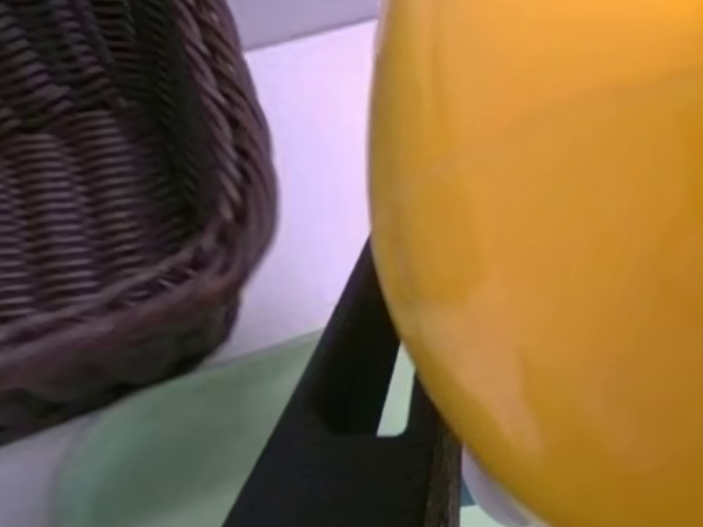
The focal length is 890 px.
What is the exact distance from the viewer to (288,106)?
424 millimetres

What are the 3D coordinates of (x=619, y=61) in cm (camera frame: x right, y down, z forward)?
(2.1, -1.6, 6.8)

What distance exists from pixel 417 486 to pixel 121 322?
0.586 feet

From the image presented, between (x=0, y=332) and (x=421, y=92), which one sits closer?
(x=421, y=92)

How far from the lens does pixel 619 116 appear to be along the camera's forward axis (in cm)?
6.8

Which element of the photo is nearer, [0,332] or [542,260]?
[542,260]

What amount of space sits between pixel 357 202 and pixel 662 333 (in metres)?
0.322

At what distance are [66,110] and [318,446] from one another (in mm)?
348

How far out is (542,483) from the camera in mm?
79

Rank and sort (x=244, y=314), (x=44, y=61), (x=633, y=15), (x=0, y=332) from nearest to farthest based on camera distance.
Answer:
(x=633, y=15)
(x=0, y=332)
(x=244, y=314)
(x=44, y=61)

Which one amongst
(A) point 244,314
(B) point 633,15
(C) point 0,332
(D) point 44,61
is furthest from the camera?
(D) point 44,61

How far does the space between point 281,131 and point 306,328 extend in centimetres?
10.4

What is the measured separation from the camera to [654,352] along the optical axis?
0.229ft

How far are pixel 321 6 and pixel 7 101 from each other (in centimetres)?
13.9

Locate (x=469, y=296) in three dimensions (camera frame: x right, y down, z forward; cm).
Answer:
(1.0, 0.3, 7.7)

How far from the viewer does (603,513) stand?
3.00 inches

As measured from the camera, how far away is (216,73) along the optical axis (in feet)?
0.961

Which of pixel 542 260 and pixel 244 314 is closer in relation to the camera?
pixel 542 260

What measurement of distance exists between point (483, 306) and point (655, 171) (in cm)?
1.9

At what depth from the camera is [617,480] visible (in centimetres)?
7.4

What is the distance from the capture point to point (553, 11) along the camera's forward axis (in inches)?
2.79

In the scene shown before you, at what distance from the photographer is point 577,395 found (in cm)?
7.4

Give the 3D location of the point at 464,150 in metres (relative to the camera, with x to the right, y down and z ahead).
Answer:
(0.010, -0.010, 0.075)
